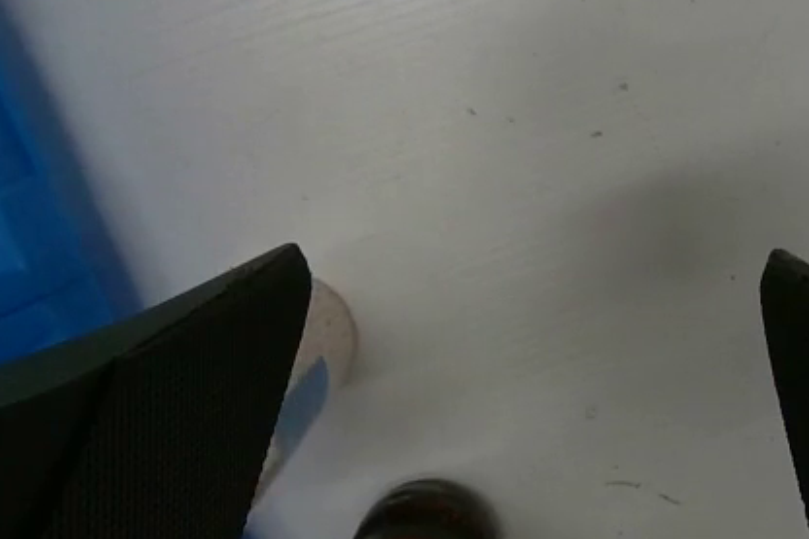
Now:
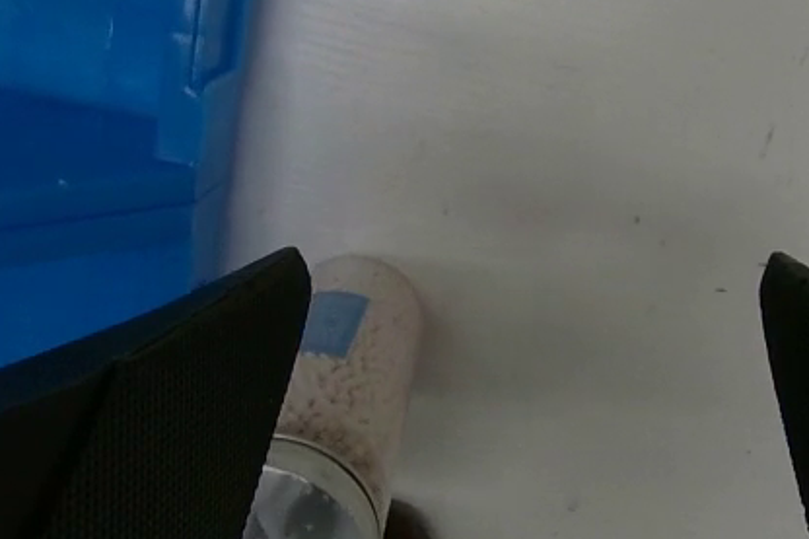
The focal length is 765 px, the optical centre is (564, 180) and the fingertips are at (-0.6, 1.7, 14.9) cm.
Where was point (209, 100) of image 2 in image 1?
[7, 206]
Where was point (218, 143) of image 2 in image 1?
[55, 238]
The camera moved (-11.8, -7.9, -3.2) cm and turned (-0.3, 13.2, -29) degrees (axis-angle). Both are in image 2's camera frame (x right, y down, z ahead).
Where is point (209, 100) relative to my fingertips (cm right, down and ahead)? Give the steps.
Match in image 1: (7, 206)
Lens distortion: small
Without the rotation = (7, 206) rotated by (0.3, -13.2, 29) degrees = (-239, -179)
Parallax in x = -239 - 209 = -448 px
Pixels from centre = -239 - 564 = -803 px
Depth = (focal length * move right - pixels from centre * move ahead) / parallax = (765 * (-11.8) - (-803) * (-3.2)) / (-448) = (-9027 - 2569.6) / (-448) = -11596.6 / (-448) = 25.9 cm
Right of the camera = (x - centre x) * depth / focal length = (209 - 564) * 25.9 / 765 = -12.0 cm
Down from the camera = (y - centre y) * depth / focal length = (100 - 180) * 25.9 / 765 = -2.7 cm
Offset = (right, down, depth) - fingertips = (-12.0, -2.7, 25.9) - (-0.6, 1.7, 14.9) = (-11.4, -4.4, 11.0) cm
Would closing now pinch that exact spot? no
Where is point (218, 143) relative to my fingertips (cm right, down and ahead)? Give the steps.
Match in image 1: (55, 238)
Lens distortion: small
Without the rotation = (55, 238) rotated by (0.3, -13.2, 29) degrees = (-196, -112)
Parallax in x = -196 - 218 = -414 px
Pixels from centre = -196 - 564 = -760 px
Depth = (focal length * move right - pixels from centre * move ahead) / parallax = (765 * (-11.8) - (-760) * (-3.2)) / (-414) = (-9027 - 2432) / (-414) = -11459 / (-414) = 27.7 cm
Right of the camera = (x - centre x) * depth / focal length = (218 - 564) * 27.7 / 765 = -12.5 cm
Down from the camera = (y - centre y) * depth / focal length = (143 - 180) * 27.7 / 765 = -1.3 cm
Offset = (right, down, depth) - fingertips = (-12.5, -1.3, 27.7) - (-0.6, 1.7, 14.9) = (-11.9, -3.0, 12.8) cm
Would closing now pinch that exact spot? no
